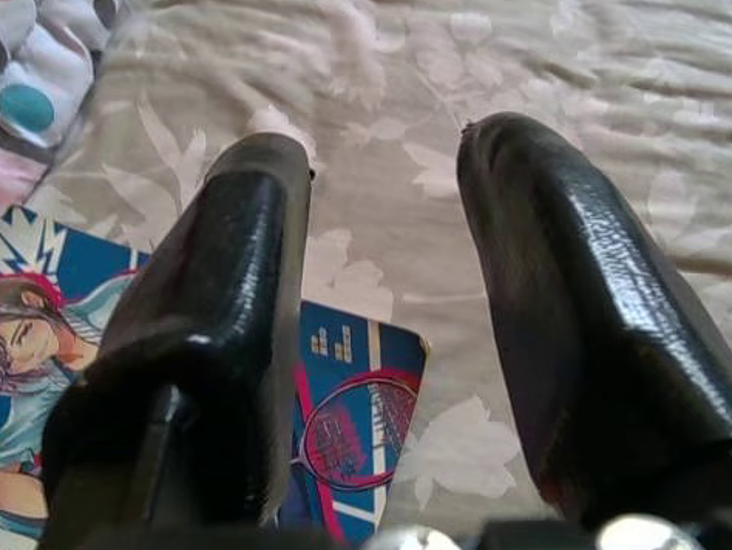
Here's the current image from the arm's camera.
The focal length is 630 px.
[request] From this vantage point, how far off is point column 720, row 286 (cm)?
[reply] 30.9 centimetres or so.
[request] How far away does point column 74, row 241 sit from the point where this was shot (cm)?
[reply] Its depth is about 29.9 centimetres.
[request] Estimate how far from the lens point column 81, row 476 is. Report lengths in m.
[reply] About 0.070 metres.
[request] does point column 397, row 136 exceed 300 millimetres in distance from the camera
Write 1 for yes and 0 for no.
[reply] 1
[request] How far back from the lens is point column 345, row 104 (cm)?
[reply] The camera is 36.7 centimetres from point column 345, row 104.
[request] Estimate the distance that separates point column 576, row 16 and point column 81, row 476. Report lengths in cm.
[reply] About 43.2 centimetres apart.
